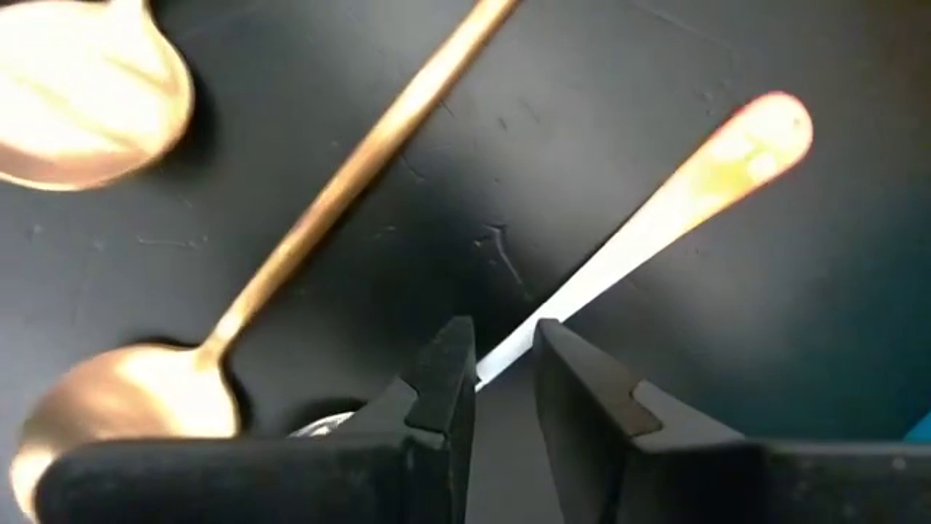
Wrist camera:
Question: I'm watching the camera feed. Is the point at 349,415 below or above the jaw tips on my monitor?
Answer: below

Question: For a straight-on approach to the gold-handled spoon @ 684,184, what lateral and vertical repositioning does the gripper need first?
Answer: 3.9 centimetres to the right; 3.4 centimetres up

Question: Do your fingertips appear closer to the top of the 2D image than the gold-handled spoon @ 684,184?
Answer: no

